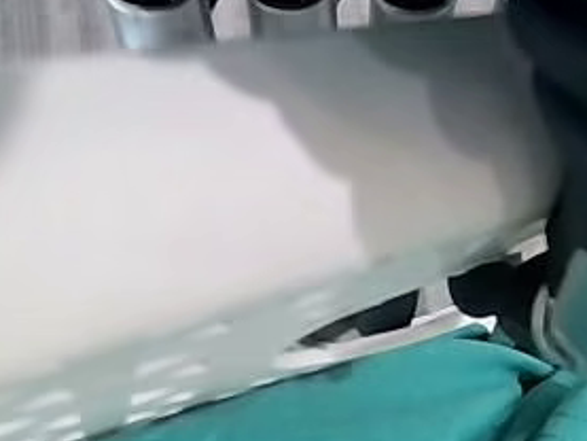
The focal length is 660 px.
For point (545, 336) and point (204, 60), which is farther from the camera? -> point (545, 336)
Point (325, 189) is how far from the camera? -> 7.1 cm
Tell me if point (439, 128) is beyond 4 cm from the camera. Yes or no? -> yes
Kindly provide the distance between point (545, 336) and point (204, 60). -> 7.0 cm
Point (39, 104) or point (507, 416): which one is nearer the camera? -> point (39, 104)
